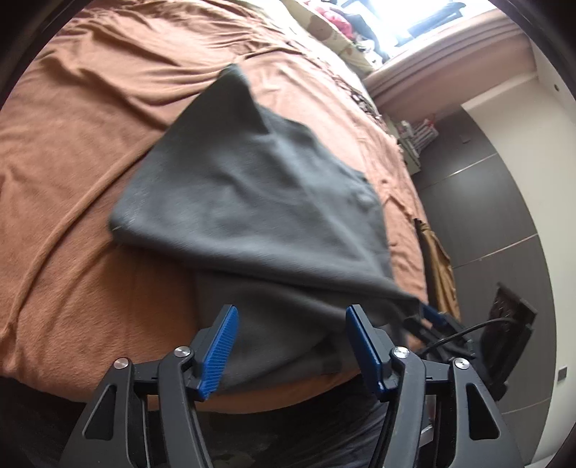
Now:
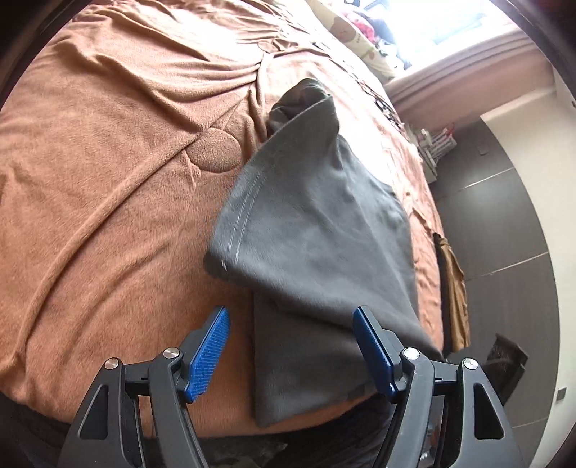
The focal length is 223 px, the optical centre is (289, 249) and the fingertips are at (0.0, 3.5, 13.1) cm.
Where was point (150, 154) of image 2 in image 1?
[127, 152]
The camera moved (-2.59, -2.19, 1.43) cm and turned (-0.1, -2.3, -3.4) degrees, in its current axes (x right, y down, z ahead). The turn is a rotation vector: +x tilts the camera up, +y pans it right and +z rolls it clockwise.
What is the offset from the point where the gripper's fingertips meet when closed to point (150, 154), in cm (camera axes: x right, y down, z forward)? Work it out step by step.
Match in image 1: (127, 152)
Lens distortion: too large to triangulate
Estimated depth ~ 13.1 cm
Right of the camera ~ -10.4 cm
Down from the camera ~ -7.0 cm
Offset = (right, down, depth) - fingertips = (-10.4, -7.0, 13.1) - (0.0, 3.5, 13.1) = (-10.4, -10.5, 0.0) cm
Between the fingers? no
